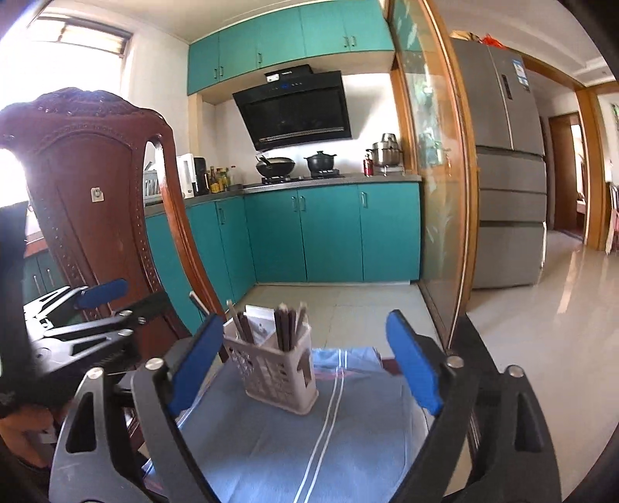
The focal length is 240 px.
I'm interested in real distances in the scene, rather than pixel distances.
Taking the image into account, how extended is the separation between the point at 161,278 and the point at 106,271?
799 millimetres

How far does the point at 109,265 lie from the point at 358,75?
230.9cm

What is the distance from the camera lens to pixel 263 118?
179.1 centimetres

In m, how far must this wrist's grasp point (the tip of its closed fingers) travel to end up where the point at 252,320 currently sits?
0.305

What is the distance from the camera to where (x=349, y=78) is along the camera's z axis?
5.685ft

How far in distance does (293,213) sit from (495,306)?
5.077ft

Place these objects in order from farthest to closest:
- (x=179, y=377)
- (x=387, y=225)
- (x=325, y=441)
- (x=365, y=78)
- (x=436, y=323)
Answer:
(x=365, y=78) → (x=387, y=225) → (x=436, y=323) → (x=325, y=441) → (x=179, y=377)

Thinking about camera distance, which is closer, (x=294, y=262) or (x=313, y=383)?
(x=313, y=383)

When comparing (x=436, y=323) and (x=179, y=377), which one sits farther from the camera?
(x=436, y=323)

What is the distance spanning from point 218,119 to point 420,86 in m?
1.929

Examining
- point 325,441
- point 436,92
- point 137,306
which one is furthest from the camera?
point 436,92

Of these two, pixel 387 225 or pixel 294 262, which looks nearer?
pixel 387 225

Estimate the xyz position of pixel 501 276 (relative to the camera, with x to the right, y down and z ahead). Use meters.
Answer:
(1.396, 0.180, 1.279)

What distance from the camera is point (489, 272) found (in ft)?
4.254

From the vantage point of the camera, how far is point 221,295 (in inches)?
56.05

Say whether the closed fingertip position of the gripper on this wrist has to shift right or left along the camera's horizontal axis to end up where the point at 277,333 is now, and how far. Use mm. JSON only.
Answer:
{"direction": "left", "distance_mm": 34}

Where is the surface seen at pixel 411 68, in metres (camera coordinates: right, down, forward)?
(0.698, -1.223, 1.121)

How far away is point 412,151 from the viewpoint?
1611 mm

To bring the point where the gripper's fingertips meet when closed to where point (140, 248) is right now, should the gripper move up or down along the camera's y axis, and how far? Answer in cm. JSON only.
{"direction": "up", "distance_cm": 4.2}

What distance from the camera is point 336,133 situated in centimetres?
183.6

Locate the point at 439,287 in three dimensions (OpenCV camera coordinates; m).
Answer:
(0.729, 0.197, 1.155)

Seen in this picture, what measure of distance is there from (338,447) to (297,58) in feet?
6.860

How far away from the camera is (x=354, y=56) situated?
1.363 m

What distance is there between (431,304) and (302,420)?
1.227 metres

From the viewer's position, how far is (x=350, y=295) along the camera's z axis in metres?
1.625

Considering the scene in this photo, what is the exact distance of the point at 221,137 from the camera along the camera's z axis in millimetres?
2113

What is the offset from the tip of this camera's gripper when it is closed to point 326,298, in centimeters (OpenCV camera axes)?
(13.6, 28.8, 148.9)
